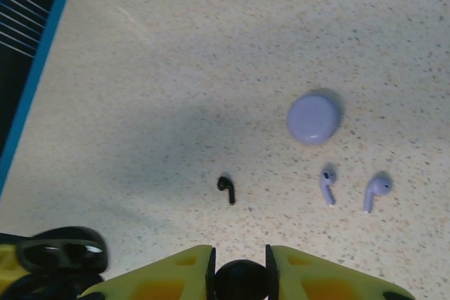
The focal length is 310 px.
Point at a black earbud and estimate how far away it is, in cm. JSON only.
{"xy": [224, 183], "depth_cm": 32.7}
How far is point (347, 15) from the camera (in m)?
0.311
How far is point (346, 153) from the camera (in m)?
0.277
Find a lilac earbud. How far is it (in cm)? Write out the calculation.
Location: (380, 185)
Endpoints: (364, 203), (387, 178)
Apparent span = √((387 − 364)² + (203 − 178)²) = 34 px
True span ≈ 2.7 cm
Depth = focal length × true span / apparent span = 310 × 2.7 / 34 = 24.6 cm
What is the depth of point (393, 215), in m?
0.246
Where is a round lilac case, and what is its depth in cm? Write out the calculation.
Location: (312, 120)
Endpoints: (294, 137), (332, 100)
Apparent span = √((332 − 294)² + (137 − 100)²) = 53 px
True span ≈ 4.8 cm
Depth = focal length × true span / apparent span = 310 × 4.8 / 53 = 28.1 cm
